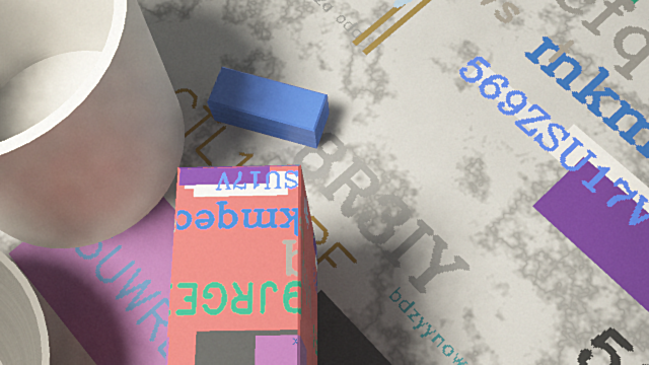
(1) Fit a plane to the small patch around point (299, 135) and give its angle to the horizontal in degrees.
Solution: About 90°.
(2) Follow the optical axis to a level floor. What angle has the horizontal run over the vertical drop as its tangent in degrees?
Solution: About 21°.
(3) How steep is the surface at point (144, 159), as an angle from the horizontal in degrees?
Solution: About 88°.
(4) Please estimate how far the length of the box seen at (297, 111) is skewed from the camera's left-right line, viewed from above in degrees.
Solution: About 18°.
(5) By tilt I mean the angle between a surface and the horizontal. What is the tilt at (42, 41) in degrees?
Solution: About 88°.
